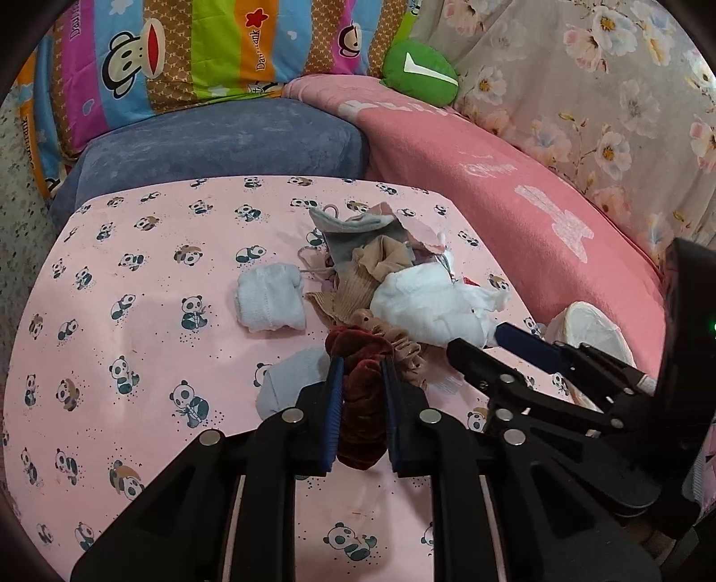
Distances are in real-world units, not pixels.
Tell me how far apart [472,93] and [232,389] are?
4.284 feet

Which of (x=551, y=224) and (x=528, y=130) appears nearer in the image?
(x=551, y=224)

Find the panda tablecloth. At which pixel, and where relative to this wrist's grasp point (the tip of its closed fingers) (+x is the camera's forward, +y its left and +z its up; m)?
(134,278), offset (0.082, 0.238, 0.050)

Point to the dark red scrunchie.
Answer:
(363, 358)

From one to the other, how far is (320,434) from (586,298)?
1.709 feet

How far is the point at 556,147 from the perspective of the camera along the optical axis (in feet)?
2.508

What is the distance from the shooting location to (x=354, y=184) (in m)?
0.412

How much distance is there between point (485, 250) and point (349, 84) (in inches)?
31.81

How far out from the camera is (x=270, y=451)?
0.061 metres

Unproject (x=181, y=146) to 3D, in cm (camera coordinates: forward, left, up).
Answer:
(39.0, 35.6, 28.5)

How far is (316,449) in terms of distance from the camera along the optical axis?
0.067 meters

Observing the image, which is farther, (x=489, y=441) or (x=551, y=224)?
(x=551, y=224)

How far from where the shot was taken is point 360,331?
14.9cm

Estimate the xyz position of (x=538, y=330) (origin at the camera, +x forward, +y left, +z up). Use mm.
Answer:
(309, -229, -49)

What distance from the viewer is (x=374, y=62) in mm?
844

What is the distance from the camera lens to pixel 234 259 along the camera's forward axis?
259 millimetres

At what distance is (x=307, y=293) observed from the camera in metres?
0.247

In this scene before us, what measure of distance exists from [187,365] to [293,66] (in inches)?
38.09

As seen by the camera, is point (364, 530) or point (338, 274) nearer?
point (364, 530)
